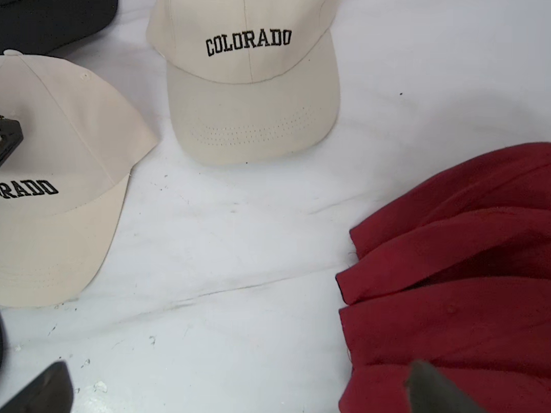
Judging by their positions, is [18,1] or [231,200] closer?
[231,200]

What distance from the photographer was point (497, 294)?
209mm

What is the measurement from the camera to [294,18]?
0.949ft

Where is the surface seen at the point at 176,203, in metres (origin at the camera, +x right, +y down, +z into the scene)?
(-0.099, -0.003, 0.332)

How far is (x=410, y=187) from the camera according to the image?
32.7cm

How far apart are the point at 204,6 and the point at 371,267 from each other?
0.24 meters

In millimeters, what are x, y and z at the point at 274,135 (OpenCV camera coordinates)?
(-3, -63, 319)

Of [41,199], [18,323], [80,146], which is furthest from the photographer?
[18,323]

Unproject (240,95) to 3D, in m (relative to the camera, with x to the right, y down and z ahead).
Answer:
(-0.035, -0.100, 0.322)

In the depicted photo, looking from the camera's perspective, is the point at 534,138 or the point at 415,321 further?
the point at 534,138

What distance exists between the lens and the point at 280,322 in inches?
12.18

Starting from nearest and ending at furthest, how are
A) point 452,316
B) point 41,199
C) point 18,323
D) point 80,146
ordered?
point 452,316
point 80,146
point 41,199
point 18,323

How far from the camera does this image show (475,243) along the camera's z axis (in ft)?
0.74

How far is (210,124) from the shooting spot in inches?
12.81

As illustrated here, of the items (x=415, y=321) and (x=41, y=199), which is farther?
(x=41, y=199)

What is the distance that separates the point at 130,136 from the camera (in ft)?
1.00

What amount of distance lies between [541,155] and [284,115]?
0.617 feet

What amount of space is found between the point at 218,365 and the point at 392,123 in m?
0.26

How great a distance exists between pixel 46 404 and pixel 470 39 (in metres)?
0.42

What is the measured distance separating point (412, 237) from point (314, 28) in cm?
20.0

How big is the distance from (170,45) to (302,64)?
0.449ft

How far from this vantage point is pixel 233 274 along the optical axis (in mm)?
318

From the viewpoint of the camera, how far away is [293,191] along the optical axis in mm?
328
